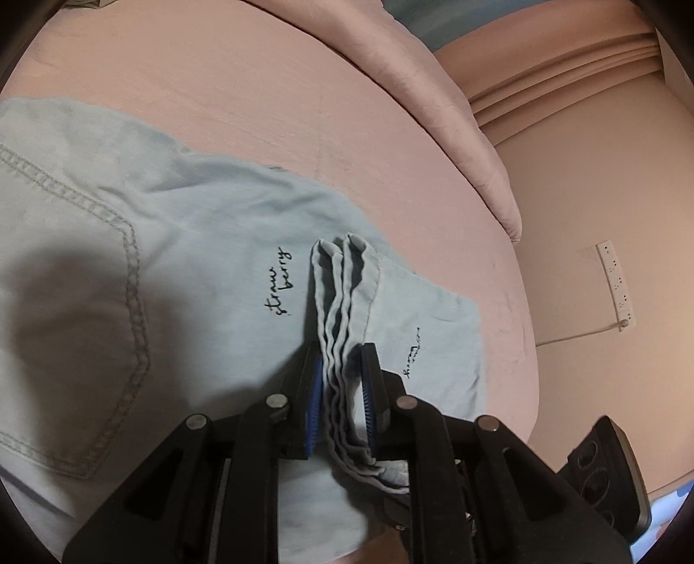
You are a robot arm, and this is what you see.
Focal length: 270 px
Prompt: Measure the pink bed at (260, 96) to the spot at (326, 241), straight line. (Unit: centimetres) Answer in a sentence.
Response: distance from the pink bed at (260, 96) to the spot at (326, 241) is roughly 15.3 centimeters

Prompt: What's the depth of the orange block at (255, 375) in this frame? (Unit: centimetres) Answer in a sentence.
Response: There isn't an orange block in this view.

